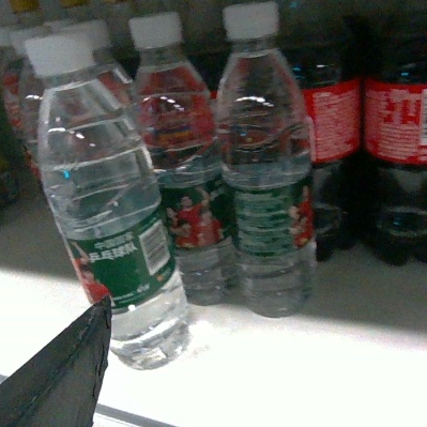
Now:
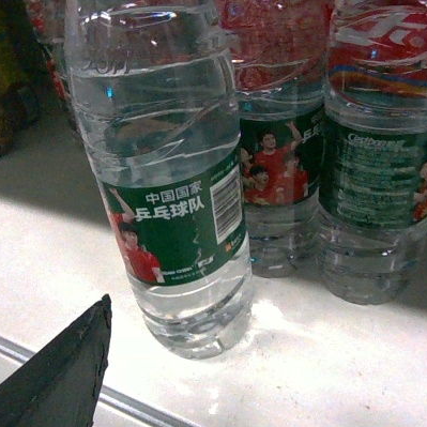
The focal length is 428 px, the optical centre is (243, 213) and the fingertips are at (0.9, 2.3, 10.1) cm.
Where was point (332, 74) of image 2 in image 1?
[221, 153]
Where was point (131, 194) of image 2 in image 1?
[85, 244]
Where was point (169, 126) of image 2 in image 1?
[108, 198]
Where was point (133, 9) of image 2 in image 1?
[79, 124]
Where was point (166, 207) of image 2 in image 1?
[109, 251]
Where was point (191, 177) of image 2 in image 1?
[125, 229]
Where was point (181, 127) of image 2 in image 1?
[115, 198]
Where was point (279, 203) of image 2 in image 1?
[202, 245]
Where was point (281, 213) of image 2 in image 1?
[205, 252]
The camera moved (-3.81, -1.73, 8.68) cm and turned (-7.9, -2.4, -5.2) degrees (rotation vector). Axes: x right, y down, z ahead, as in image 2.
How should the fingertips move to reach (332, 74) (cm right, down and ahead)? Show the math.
Same point in image 1: (221, 153)
Lens distortion: small
Without the rotation = (221, 153) rotated by (7.9, 2.4, 5.2) degrees = (247, 90)
Disparity in x = 247 - 332 = -85 px
Pixels from centre = 247 - 243 = 4 px
Depth = (focal length × move right - pixels from centre × move ahead) / disparity = (428 × (-3.81) - 4 × 8.68) / (-85) = (-1630.68 - 34.72) / (-85) = -1665.4 / (-85) = 19.6 cm
Right of the camera = (x - centre x) × depth / focal length = (332 - 243) × 19.6 / 428 = 4.1 cm
Down from the camera = (y - centre y) × depth / focal length = (74 - 213) × 19.6 / 428 = -6.4 cm
From the fingertips = (right, down, depth) - fingertips = (4.1, -6.4, 19.6) - (0.9, 2.3, 10.1) = (3.2, -8.7, 9.5) cm
Between the fingers? no
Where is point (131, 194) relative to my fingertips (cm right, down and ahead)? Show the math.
Same point in image 1: (85, 244)
Lens distortion: small
Without the rotation = (85, 244) rotated by (7.9, 2.4, 5.2) degrees = (105, 171)
Disparity in x = 105 - 131 = -26 px
Pixels from centre = 105 - 243 = -138 px
Depth = (focal length × move right - pixels from centre × move ahead) / disparity = (428 × (-3.81) - (-138) × 8.68) / (-26) = (-1630.68 - (-1197.84)) / (-26) = -432.84 / (-26) = 16.6 cm
Right of the camera = (x - centre x) × depth / focal length = (131 - 243) × 16.6 / 428 = -4.3 cm
Down from the camera = (y - centre y) × depth / focal length = (194 - 213) × 16.6 / 428 = -0.7 cm
From the fingertips = (right, down, depth) - fingertips = (-4.3, -0.7, 16.6) - (0.9, 2.3, 10.1) = (-5.2, -3.0, 6.5) cm
Between the fingers? no
